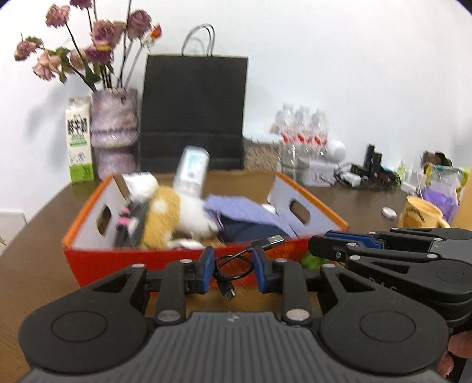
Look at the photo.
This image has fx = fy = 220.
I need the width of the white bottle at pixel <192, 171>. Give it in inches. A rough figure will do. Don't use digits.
two inches
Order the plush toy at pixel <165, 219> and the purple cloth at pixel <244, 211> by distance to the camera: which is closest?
the plush toy
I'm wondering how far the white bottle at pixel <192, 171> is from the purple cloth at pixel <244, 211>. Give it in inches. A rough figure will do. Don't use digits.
four inches
